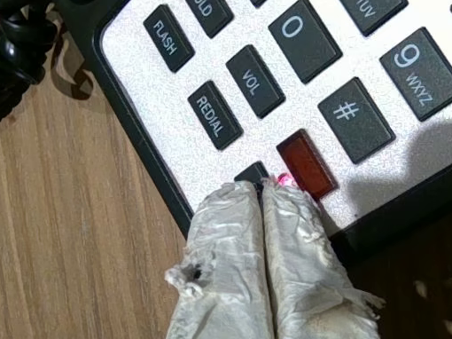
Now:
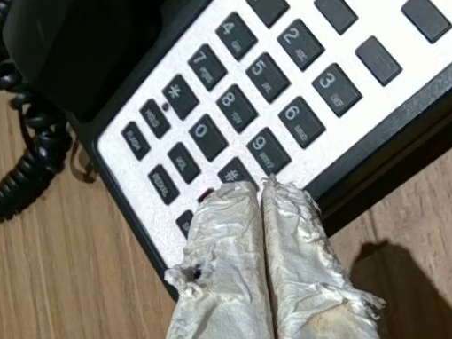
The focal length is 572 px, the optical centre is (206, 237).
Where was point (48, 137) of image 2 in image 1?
[18, 26]
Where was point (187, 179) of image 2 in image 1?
[260, 111]
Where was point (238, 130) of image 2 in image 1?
[369, 29]
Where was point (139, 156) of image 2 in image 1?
[174, 65]
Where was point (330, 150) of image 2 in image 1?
out of view
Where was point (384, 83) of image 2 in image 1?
out of view
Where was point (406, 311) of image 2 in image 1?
out of view
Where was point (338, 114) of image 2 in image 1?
out of view
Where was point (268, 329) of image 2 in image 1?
on the gripper
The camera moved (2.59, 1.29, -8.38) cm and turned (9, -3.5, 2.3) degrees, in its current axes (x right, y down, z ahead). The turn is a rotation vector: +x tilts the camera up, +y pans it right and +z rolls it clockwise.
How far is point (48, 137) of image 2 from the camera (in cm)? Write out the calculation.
Match in image 1: (18, 26)
Lens distortion: small
Corrected for the turn = (18, 26) rotated by (-9, 3.5, -2.3) degrees = (57, 132)
Parallax in x = 57 - 48 = 9 px, too small to triangulate
Estimated depth ≈ 25.0 cm
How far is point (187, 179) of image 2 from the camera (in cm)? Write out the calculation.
Match in image 1: (260, 111)
Lens distortion: small
Corrected for the turn = (260, 111) rotated by (-9, 3.5, -2.3) degrees = (291, 200)
Parallax in x = 291 - 187 = 104 px
Pixels from centre = 291 - 206 = 85 px
Depth = (focal length × move right - pixels from centre × move ahead) / parallax = (572 × 2.59 - 85 × (-8.38)) / 104 = (1481.48 - (-712.3)) / 104 = 2193.78 / 104 = 21.1 cm
